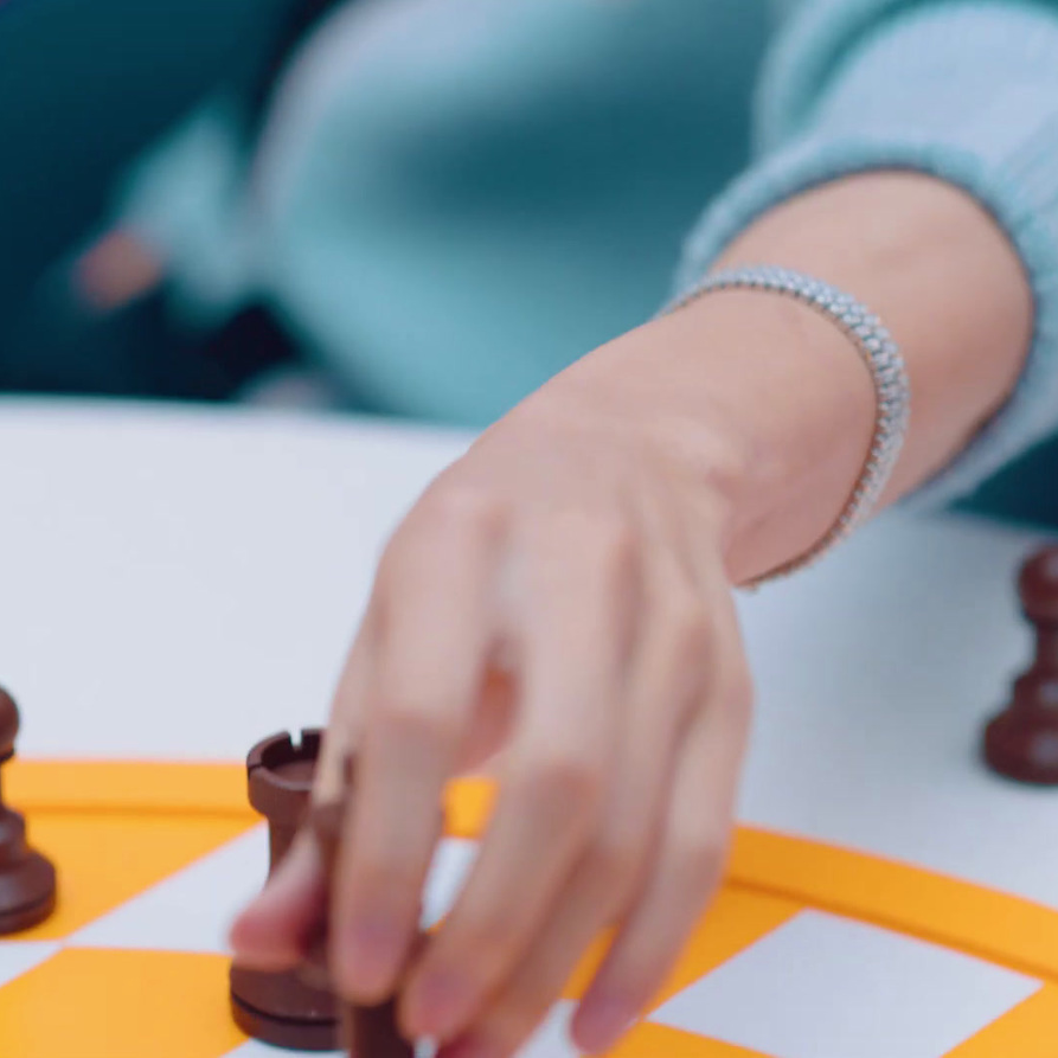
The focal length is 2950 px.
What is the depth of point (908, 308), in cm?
58.0
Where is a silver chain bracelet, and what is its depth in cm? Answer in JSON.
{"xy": [873, 357], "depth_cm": 55.7}
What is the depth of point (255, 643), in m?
0.639
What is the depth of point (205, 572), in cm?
67.4
